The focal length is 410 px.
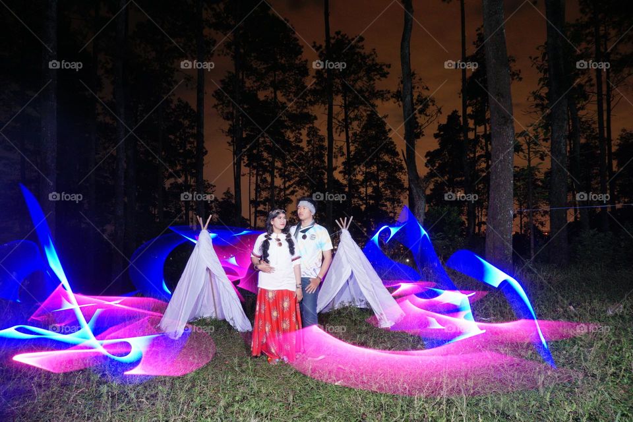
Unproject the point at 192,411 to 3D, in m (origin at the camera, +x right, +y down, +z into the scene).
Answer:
(-1.23, 1.99, 4.04)

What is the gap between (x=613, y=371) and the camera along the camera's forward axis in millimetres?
4824

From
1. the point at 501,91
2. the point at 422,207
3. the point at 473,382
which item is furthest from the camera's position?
the point at 422,207

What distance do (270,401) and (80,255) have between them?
1835 cm

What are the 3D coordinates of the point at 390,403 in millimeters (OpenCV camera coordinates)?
(756, 1959, 4148)

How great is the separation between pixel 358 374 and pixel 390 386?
1.60ft

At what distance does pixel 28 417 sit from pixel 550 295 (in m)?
9.08

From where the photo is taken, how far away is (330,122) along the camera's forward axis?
2011cm

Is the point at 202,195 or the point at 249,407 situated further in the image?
the point at 202,195

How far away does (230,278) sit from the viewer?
8.72 m

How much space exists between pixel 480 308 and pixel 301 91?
18500 mm

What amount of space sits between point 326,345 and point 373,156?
28.4 metres

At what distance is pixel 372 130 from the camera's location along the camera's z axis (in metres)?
29.0

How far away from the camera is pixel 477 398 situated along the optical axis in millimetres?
4227

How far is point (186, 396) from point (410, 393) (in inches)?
95.0

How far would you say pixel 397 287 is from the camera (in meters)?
10.5

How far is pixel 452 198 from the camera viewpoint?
14.1 meters

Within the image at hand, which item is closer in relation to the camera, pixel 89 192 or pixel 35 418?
pixel 35 418

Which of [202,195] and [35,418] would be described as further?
[202,195]

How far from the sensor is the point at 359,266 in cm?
733

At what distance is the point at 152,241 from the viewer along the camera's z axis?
334 inches

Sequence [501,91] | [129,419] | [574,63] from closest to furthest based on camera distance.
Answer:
[129,419] < [501,91] < [574,63]

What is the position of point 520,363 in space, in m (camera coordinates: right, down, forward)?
(2.57, 1.92, 5.12)
